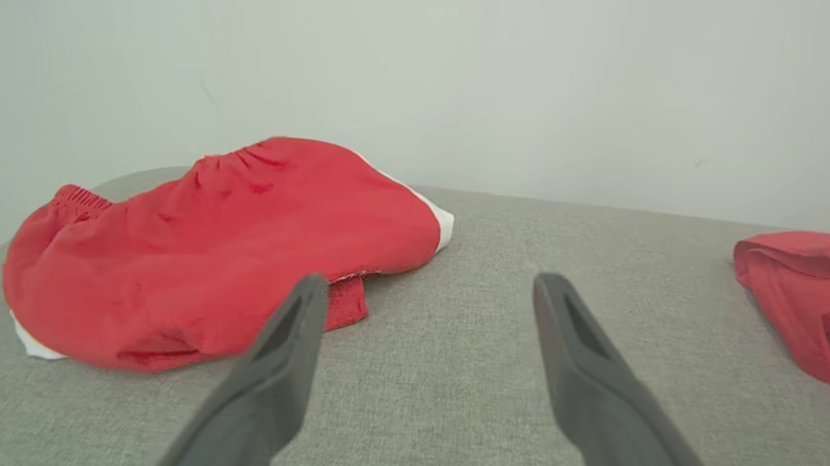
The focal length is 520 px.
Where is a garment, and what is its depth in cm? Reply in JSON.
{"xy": [151, 278], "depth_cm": 25.0}
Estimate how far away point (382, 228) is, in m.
0.297
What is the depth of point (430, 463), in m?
0.209
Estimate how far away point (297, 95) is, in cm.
59.3
